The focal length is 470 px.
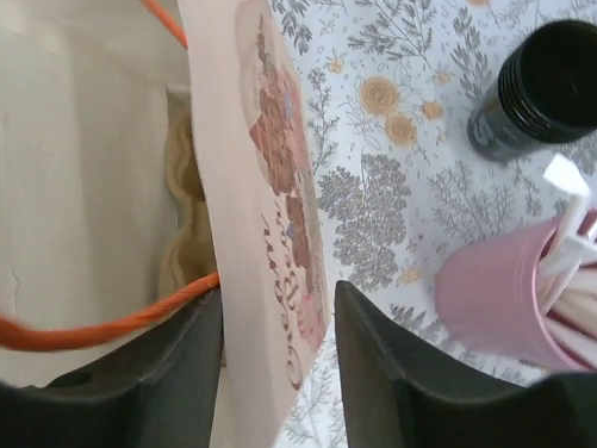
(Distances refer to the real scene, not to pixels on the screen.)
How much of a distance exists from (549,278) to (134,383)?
0.28 m

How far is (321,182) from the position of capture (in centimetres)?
44.9

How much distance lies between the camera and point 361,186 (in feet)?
1.48

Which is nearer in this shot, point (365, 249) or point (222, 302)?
point (222, 302)

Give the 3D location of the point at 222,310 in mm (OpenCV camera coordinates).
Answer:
(-22, 25, 136)

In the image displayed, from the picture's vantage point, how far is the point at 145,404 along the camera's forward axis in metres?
0.07

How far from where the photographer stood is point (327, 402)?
0.41 metres

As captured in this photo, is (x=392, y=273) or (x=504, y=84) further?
(x=392, y=273)

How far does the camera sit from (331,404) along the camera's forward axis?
0.41 meters

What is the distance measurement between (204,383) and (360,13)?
1.497 ft

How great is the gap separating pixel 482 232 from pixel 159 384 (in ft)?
1.40

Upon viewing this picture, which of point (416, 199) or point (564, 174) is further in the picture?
point (416, 199)

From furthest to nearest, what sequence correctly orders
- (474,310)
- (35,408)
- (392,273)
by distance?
(392,273) → (474,310) → (35,408)

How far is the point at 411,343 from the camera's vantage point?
0.10m

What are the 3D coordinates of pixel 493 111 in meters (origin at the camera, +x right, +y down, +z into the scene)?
(0.161, -0.093, 0.390)

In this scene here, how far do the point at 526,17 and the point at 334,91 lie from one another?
0.731 feet

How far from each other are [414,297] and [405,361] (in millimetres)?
363

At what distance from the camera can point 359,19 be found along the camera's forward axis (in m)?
0.48

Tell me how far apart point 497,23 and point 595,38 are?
0.15m

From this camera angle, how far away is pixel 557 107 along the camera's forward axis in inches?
16.18

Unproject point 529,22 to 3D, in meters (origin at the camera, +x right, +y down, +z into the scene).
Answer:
(0.241, -0.211, 0.496)

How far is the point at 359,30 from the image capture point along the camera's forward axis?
0.48 meters

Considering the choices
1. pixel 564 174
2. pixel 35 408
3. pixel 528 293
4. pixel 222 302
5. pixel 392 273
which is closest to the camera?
pixel 35 408
